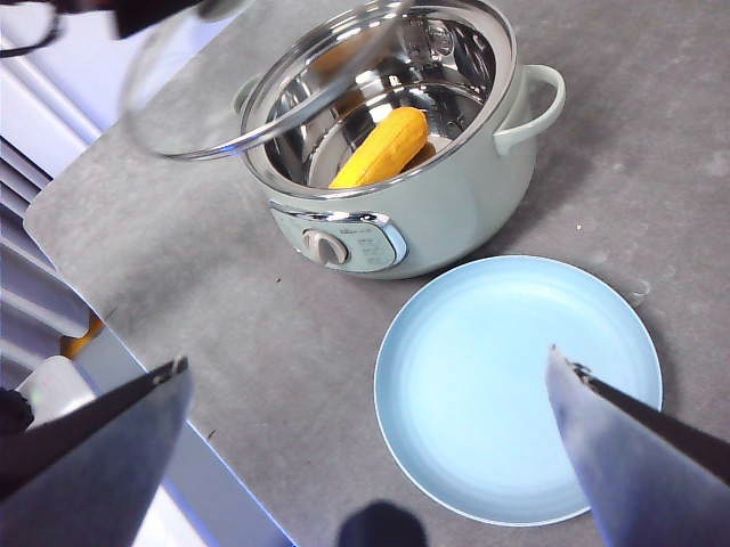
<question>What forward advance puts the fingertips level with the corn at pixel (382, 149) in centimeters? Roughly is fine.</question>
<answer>34</answer>
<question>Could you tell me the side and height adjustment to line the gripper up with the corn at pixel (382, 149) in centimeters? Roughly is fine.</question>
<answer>right: 1; up: 1</answer>
